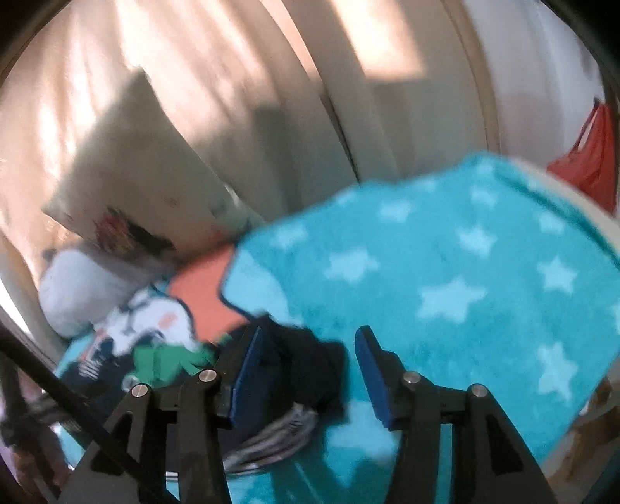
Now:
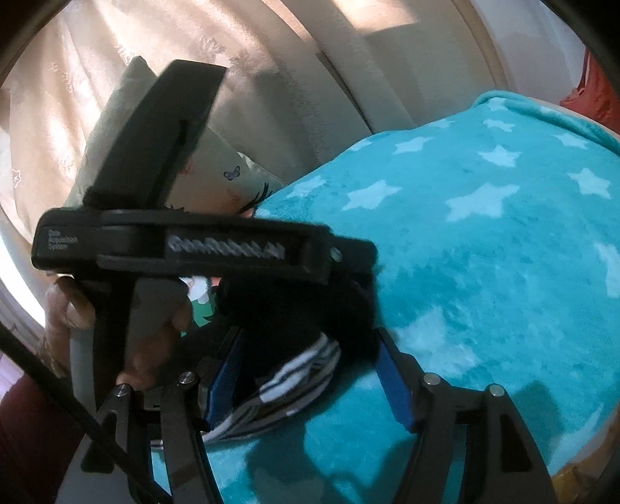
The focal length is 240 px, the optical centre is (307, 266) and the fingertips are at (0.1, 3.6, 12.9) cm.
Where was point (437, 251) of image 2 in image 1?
[404, 344]
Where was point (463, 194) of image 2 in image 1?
[436, 281]
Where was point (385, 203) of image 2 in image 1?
[365, 278]
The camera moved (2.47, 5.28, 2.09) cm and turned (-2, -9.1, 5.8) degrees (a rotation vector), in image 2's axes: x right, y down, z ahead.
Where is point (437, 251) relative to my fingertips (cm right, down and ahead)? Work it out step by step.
Same point in image 1: (404, 344)
Lens distortion: too large to triangulate
Depth ≈ 13.0 cm
Right of the camera ≈ 7.9 cm
Down from the camera ≈ -0.9 cm
Offset = (right, down, depth) - fingertips = (7.9, -0.9, 13.0) - (0.1, 3.6, 12.9) = (7.8, -4.5, 0.1) cm
Is that point where the fingertips would close? no
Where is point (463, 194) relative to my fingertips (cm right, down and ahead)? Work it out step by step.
Same point in image 1: (436, 281)
Lens distortion: too large to triangulate
Depth ≈ 15.1 cm
Right of the camera ≈ 12.1 cm
Down from the camera ≈ -5.7 cm
Offset = (right, down, depth) - fingertips = (12.1, -5.7, 15.1) - (0.1, 3.6, 12.9) = (12.0, -9.3, 2.2) cm
Is that point where the fingertips would close? no
